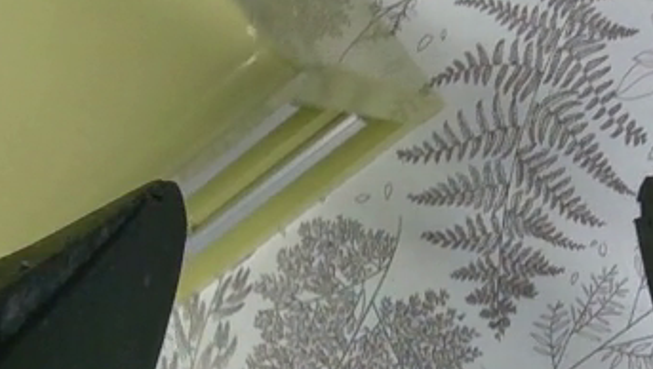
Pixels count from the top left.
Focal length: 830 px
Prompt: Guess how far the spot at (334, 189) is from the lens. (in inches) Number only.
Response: 15

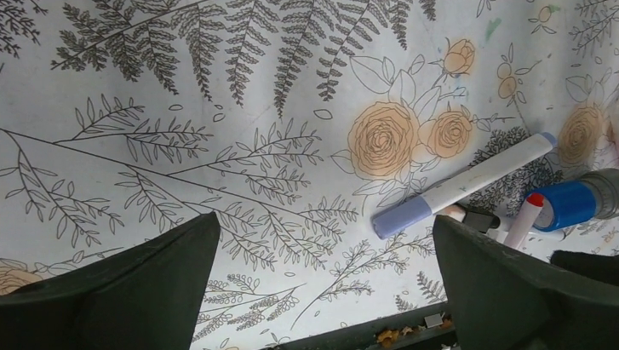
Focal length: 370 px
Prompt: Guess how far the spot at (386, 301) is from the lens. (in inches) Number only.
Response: 9

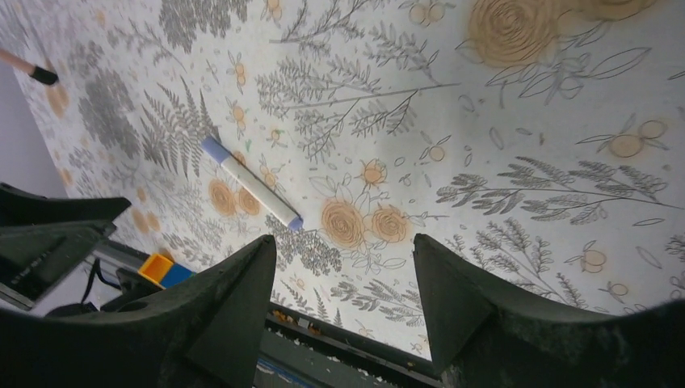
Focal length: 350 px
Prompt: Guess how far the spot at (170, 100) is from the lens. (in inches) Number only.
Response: 13

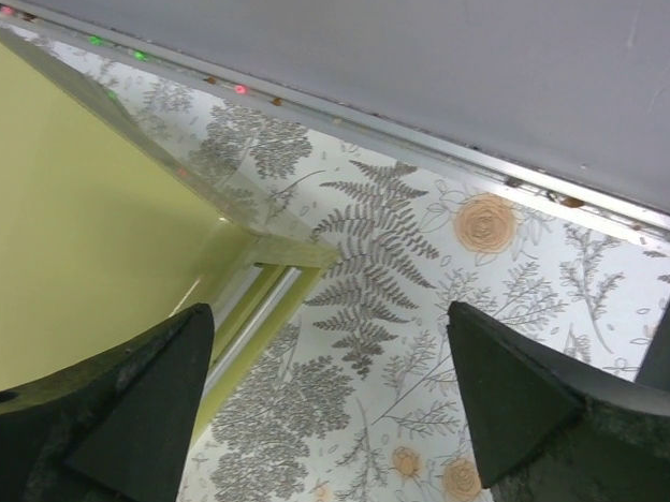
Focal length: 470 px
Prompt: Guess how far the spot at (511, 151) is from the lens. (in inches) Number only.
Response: 12

